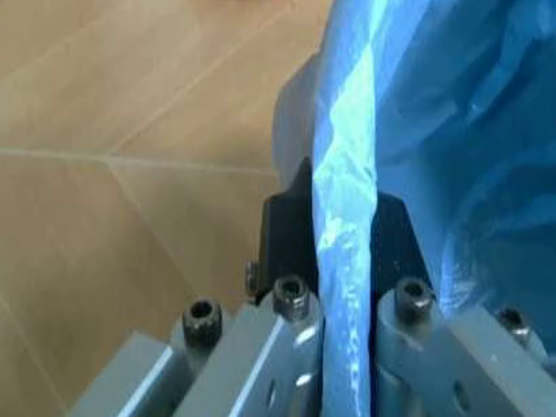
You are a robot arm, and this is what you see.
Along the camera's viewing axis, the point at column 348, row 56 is 95 millimeters out.
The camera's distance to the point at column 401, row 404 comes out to 93 millimeters.
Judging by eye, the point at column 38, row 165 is 488 millimeters from the camera.
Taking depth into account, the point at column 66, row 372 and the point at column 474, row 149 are 378 millimeters apart.
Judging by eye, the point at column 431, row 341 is 82 millimeters from the camera.
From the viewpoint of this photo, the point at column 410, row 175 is 245 millimeters away.
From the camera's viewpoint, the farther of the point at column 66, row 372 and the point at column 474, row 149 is the point at column 66, row 372.
